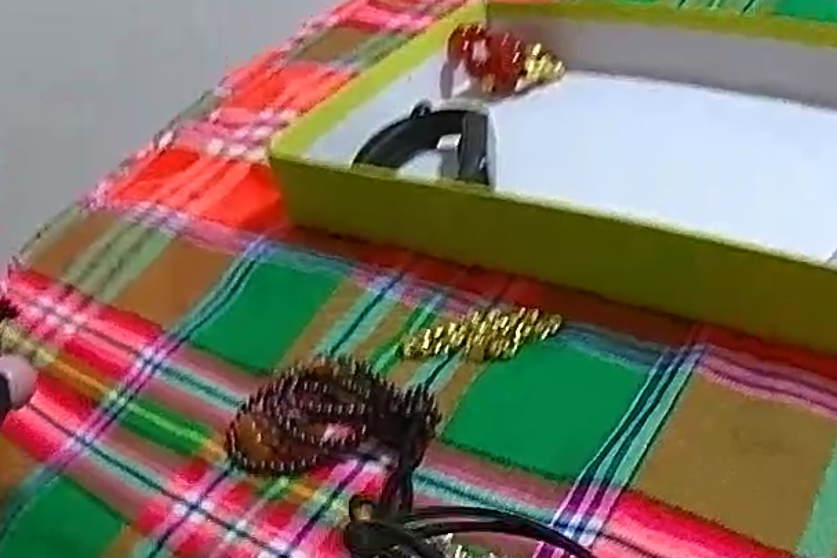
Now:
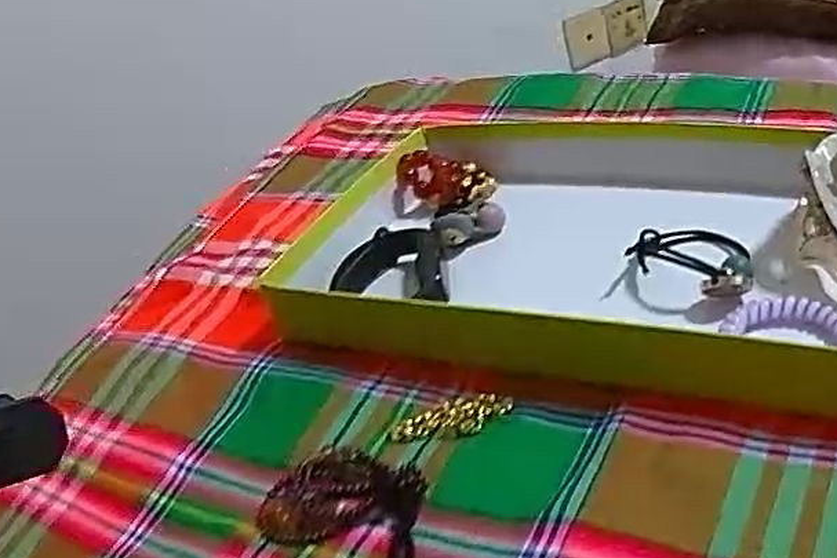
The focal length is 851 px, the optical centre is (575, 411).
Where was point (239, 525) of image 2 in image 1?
[203, 441]
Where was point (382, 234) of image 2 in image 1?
[423, 112]
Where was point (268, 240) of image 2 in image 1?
[291, 111]
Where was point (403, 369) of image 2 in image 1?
[428, 270]
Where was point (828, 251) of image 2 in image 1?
out of view
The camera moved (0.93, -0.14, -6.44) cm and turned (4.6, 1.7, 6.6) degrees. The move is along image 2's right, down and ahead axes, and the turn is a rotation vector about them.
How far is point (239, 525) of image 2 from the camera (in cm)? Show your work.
In image 1: (203, 441)
Lens distortion: too large to triangulate
Depth ≈ 29.5 cm
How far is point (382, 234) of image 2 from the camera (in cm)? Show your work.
In image 1: (423, 112)
Lens distortion: too large to triangulate
Depth ≈ 38.4 cm
